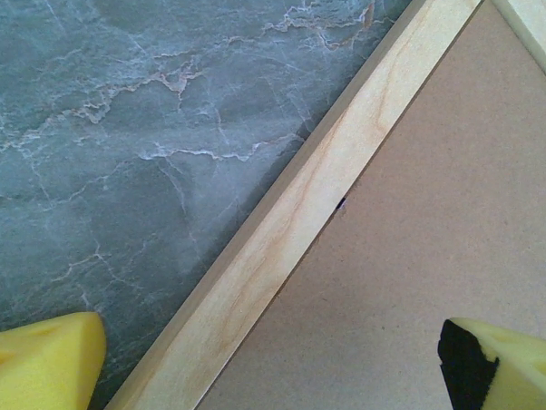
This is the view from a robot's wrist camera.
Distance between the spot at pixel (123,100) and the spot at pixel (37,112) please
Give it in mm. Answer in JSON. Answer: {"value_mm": 21}
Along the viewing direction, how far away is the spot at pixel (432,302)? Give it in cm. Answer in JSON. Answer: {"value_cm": 13}
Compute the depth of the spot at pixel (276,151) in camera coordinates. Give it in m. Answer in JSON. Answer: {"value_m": 0.11}
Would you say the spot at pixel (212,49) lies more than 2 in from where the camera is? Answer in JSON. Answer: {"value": true}
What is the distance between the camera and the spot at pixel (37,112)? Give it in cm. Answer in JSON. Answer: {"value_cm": 9}
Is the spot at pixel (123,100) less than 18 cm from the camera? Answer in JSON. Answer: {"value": true}
